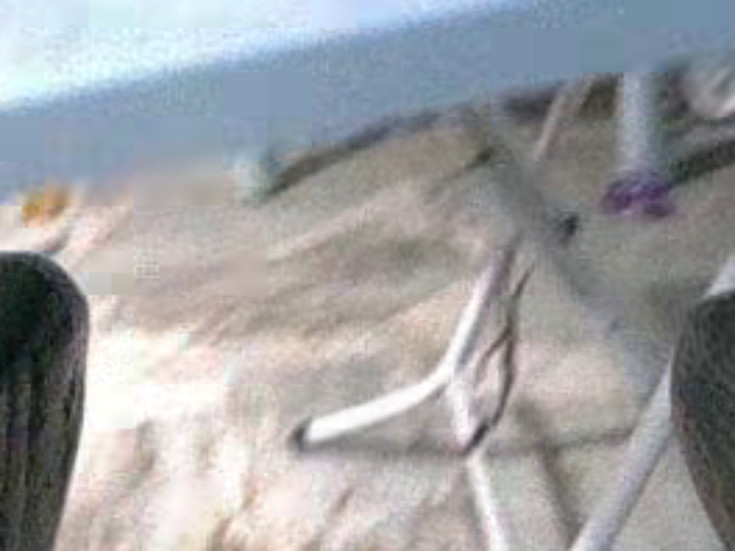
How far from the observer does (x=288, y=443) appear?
52.53 inches

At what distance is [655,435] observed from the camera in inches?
29.39

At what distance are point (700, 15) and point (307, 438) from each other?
37.42 inches

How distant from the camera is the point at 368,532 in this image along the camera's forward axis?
46.90 inches

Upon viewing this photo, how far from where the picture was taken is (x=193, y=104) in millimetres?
437

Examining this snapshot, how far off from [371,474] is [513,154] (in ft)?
2.10

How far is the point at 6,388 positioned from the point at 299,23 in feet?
1.27

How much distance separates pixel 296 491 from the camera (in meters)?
1.26

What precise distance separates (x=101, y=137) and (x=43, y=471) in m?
0.36

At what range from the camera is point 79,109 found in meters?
0.43

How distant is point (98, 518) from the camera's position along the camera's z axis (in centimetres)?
126.8

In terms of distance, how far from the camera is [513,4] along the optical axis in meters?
0.43

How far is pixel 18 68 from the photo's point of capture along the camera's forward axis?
45.5cm

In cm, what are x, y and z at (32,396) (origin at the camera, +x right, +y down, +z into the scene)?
(-2.5, 0.9, 8.4)

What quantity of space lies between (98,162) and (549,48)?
0.18 m

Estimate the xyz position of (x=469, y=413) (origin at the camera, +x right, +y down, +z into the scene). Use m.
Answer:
(0.098, 0.134, 1.113)

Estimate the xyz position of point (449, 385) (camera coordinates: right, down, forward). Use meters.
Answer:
(0.082, 0.111, 1.161)
